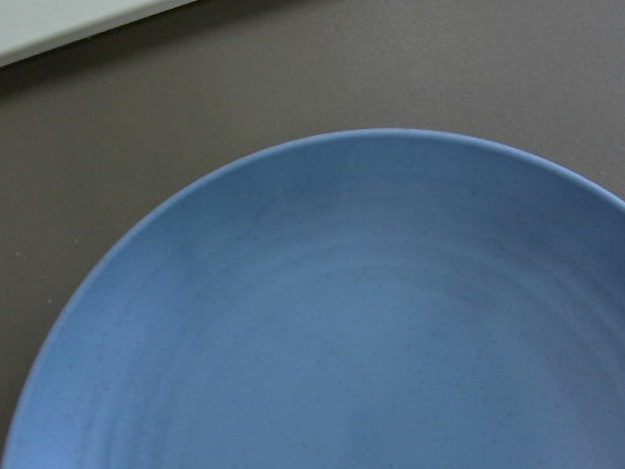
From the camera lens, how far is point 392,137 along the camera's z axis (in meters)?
0.166

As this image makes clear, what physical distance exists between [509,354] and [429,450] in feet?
0.131

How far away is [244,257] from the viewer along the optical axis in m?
0.179

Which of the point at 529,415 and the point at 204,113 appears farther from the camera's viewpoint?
the point at 204,113

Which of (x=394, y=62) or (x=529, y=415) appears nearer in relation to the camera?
(x=529, y=415)

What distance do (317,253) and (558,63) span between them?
0.114 meters

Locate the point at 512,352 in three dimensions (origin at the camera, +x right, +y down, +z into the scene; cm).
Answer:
(6.5, 3.8, 17.1)

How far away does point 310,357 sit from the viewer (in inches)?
6.96

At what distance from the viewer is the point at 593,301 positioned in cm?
16.7

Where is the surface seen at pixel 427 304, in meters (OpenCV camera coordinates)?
(0.038, 0.023, 0.176)

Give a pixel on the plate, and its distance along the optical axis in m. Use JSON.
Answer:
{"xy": [348, 294], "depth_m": 0.179}

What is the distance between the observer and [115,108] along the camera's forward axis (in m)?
0.211

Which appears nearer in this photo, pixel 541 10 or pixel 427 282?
pixel 427 282

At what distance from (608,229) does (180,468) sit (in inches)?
6.14

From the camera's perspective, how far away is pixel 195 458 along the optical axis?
17.2cm

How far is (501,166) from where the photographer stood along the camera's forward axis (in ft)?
0.548

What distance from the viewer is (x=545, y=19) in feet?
0.653

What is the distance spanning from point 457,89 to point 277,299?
0.336 feet
